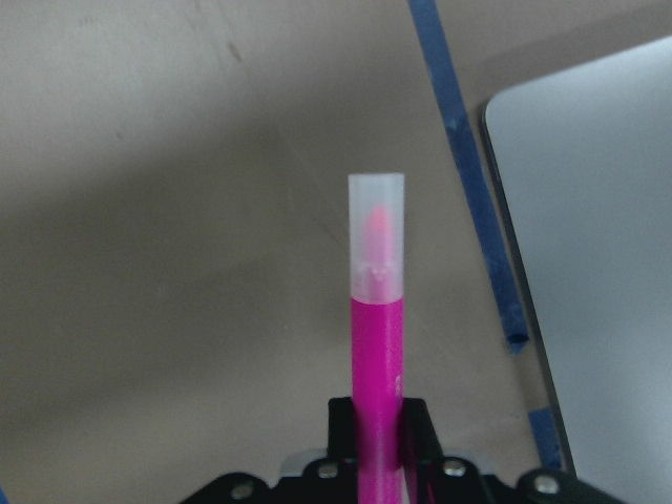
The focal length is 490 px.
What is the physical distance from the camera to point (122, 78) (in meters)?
0.186

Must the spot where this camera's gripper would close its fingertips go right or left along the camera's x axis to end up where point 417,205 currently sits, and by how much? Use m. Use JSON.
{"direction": "right", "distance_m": 0.020}

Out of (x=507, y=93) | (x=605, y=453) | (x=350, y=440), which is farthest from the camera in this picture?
(x=605, y=453)

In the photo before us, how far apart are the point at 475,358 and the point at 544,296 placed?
4.0 cm

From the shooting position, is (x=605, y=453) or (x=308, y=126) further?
(x=605, y=453)

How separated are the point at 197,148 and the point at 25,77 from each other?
69 mm

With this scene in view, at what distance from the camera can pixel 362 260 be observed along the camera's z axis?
141 mm

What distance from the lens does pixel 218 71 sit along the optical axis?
0.615ft

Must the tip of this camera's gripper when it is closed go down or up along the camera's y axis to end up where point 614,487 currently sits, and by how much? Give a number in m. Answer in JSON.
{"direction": "down", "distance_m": 0.049}

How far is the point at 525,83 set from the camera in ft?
0.616

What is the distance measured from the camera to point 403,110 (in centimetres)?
19.3

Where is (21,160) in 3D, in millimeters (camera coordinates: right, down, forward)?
(-124, -37, 189)

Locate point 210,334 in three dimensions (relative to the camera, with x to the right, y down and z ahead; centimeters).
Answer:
(-5.4, 3.4, 20.5)

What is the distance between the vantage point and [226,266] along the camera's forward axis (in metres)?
0.201

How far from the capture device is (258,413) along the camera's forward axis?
213mm

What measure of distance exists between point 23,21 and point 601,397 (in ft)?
0.912

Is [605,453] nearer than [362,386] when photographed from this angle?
No

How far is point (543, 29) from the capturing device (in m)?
0.191

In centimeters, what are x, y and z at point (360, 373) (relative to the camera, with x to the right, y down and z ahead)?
(0.6, 3.5, 14.2)

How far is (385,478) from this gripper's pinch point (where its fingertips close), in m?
0.050

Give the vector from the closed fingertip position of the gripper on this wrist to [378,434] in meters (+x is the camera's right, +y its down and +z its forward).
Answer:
(-0.001, -0.007, -0.025)

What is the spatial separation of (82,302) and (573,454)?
0.222 metres

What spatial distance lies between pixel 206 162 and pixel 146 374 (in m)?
0.093

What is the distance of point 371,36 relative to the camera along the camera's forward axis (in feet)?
0.617

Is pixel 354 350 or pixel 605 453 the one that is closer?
pixel 354 350

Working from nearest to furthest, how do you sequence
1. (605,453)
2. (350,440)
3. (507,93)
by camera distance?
1. (350,440)
2. (507,93)
3. (605,453)

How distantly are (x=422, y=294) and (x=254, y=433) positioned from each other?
9.6 centimetres
